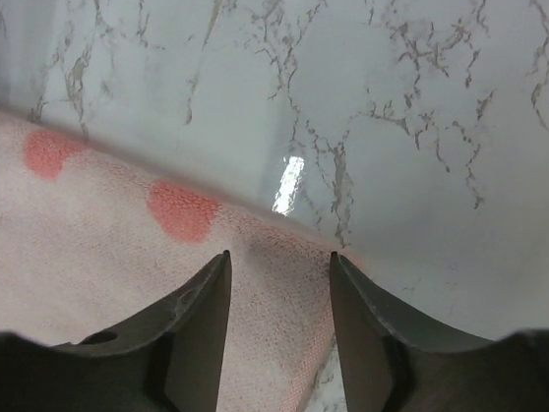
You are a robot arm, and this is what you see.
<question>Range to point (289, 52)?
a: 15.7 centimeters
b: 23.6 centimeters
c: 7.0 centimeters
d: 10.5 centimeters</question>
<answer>a</answer>
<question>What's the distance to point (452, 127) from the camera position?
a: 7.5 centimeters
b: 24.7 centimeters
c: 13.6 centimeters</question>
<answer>c</answer>
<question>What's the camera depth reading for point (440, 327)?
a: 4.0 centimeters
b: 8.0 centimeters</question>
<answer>b</answer>
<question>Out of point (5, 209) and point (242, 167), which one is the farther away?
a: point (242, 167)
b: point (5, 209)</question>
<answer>b</answer>
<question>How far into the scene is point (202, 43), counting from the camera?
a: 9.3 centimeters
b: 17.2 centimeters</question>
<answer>b</answer>
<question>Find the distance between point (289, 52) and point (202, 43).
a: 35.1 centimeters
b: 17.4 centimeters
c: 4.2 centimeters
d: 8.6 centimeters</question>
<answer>c</answer>
